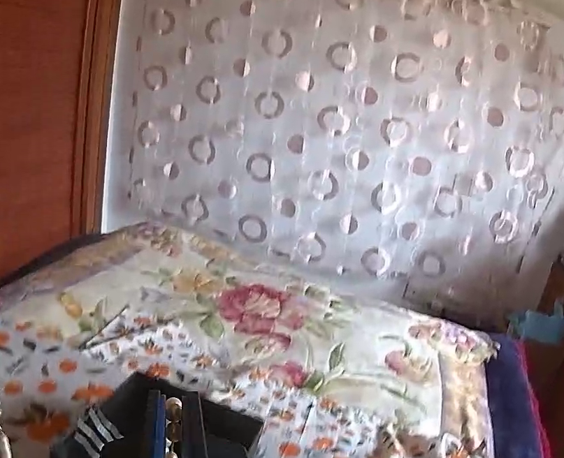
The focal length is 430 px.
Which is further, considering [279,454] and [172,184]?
[172,184]

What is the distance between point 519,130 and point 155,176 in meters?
1.93

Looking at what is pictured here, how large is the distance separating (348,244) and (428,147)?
24.87 inches

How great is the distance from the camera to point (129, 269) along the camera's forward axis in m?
1.21

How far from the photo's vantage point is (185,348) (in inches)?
37.27

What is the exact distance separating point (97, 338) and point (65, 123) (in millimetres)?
715

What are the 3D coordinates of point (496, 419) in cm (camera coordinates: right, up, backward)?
(58.7, -44.9, -94.1)

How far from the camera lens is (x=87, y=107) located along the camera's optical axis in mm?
1275

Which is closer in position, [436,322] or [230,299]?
[230,299]

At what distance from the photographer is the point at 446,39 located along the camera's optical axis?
5.994 feet

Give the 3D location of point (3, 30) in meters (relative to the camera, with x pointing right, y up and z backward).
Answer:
(-0.657, 0.550, -0.851)

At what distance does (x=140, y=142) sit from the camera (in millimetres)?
2267

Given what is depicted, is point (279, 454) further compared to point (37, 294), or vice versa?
point (37, 294)

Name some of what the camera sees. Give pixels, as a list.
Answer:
- black jewelry box (105, 428)

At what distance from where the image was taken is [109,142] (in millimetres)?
2294

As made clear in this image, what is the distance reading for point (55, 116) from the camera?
1.15 m

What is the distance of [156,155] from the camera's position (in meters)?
2.27

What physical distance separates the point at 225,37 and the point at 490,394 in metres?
1.92
